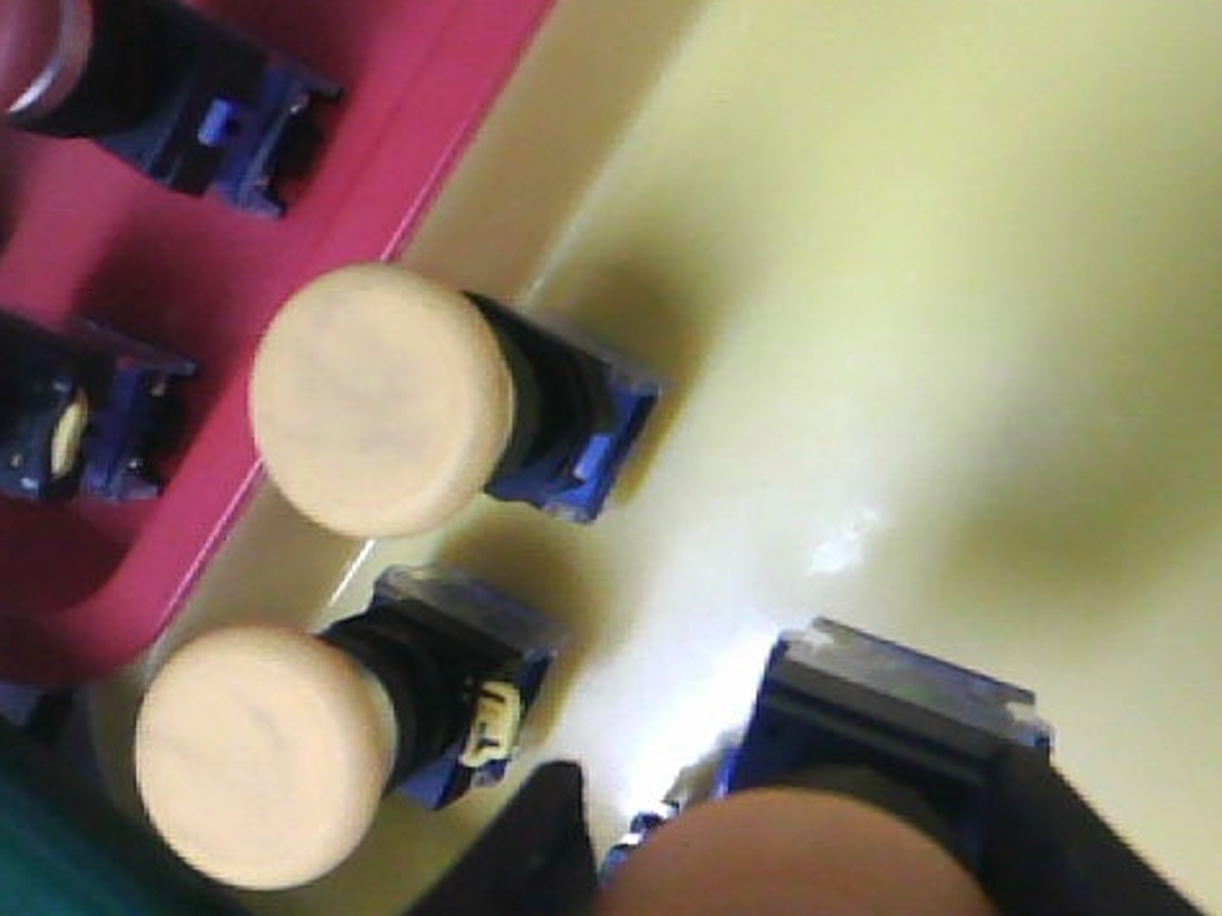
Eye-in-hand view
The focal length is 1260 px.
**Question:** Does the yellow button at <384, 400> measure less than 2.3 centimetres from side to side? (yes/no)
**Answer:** No.

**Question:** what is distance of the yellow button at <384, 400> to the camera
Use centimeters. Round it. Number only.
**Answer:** 18

